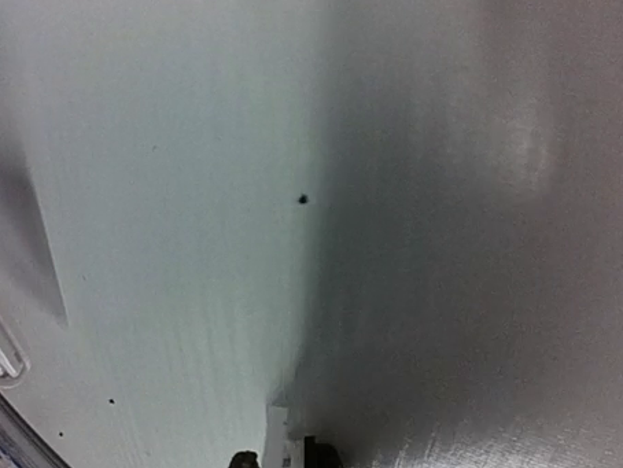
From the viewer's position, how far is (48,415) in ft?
0.72

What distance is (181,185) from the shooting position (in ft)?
0.28

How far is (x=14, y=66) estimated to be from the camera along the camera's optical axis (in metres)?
0.10

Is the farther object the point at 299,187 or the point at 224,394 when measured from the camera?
the point at 224,394

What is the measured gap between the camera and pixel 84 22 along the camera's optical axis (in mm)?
82

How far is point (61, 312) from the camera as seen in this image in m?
0.14

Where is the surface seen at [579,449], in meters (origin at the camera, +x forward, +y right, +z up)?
(0.061, 0.042, -0.034)

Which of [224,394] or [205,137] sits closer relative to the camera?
[205,137]

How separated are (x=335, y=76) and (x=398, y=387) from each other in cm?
5.0

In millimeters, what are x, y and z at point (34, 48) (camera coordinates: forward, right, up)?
(96, -67, 46)

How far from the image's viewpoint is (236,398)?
4.01 inches

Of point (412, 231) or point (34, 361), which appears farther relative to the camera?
point (34, 361)

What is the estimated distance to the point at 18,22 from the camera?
0.10 meters

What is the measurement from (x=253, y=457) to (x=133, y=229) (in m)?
0.05

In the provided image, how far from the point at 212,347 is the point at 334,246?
0.04 meters

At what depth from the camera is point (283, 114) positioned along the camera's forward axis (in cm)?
6.7

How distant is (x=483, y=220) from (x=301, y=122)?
29 mm
